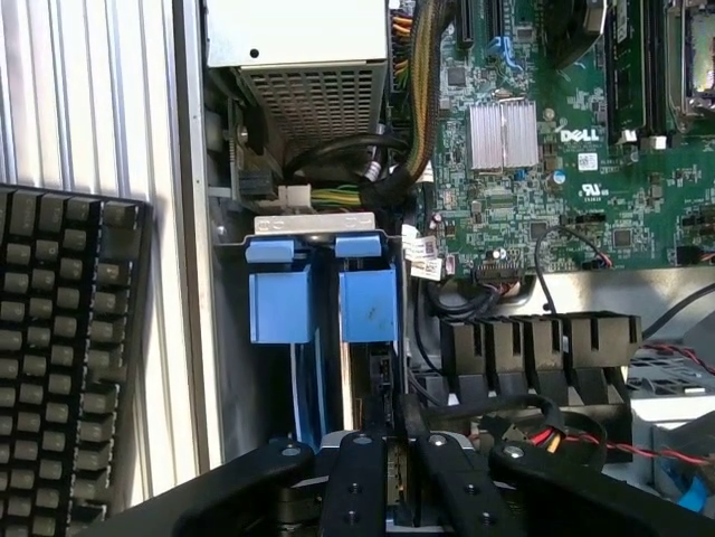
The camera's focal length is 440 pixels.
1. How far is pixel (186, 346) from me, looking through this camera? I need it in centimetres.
Roughly 32.8 cm.
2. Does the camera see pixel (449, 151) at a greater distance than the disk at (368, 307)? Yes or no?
Yes.
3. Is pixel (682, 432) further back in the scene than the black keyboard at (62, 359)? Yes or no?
No.
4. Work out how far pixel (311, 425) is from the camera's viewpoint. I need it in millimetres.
Roughly 200 mm.
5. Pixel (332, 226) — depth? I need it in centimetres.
Roughly 16.2 cm.
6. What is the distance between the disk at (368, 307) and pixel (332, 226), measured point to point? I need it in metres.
Roughly 0.032 m.
